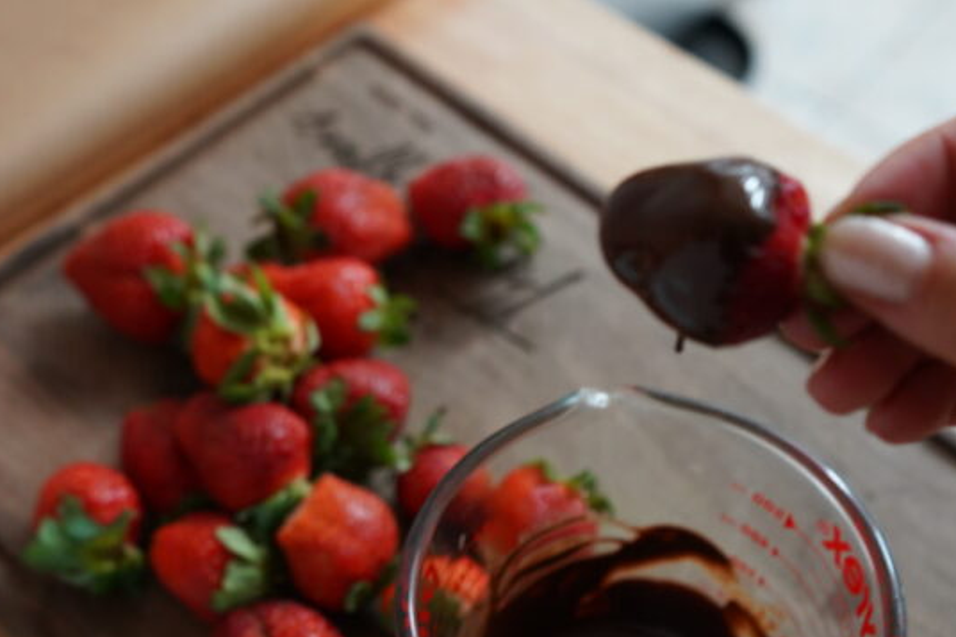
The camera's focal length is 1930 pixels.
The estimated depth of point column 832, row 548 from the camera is 34.6 cm.
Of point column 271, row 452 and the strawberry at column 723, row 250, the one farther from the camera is point column 271, row 452.
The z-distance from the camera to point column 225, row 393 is 39.7 cm.
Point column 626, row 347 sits 42.6 cm from the camera.
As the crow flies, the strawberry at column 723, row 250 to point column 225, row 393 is 12.4 cm.
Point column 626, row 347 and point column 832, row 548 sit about 9.4 cm from each other.
